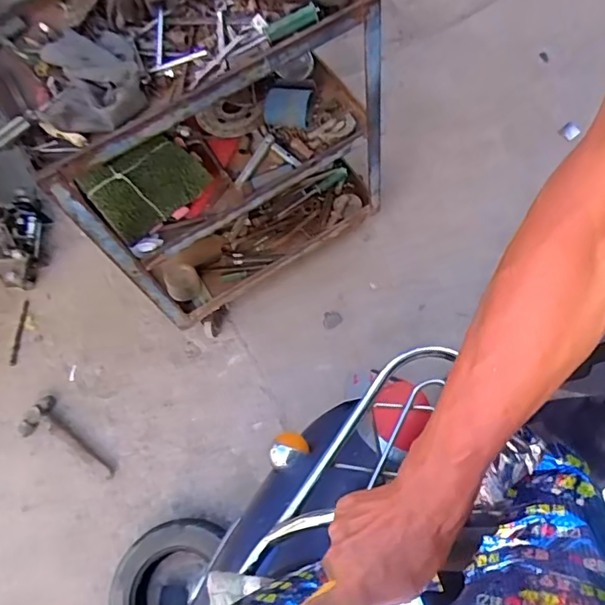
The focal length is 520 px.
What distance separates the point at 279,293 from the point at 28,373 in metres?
0.77

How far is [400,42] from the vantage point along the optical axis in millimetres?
1864

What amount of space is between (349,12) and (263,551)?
87.6 centimetres

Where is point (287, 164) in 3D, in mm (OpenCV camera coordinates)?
(-31, -313, 1208)

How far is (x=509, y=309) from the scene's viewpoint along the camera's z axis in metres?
0.34

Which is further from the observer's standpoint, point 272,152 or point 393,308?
point 393,308

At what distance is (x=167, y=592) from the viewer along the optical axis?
130.3 centimetres

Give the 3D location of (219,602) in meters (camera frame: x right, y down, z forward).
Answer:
(-0.097, 0.352, 0.602)

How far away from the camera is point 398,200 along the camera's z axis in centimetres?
158.1

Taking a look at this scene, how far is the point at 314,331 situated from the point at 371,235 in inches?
13.26

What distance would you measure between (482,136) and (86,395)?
1.43 meters

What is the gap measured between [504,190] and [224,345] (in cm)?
97.1

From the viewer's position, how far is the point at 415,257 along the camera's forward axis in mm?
1523

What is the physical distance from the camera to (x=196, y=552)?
1257mm

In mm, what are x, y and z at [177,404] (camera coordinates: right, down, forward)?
(-344, 288, 1469)

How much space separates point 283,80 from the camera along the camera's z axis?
49.16 inches

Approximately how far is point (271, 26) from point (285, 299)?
721 millimetres

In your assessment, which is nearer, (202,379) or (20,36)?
(20,36)

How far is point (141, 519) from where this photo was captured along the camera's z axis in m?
1.37

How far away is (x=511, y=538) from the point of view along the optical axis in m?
0.34
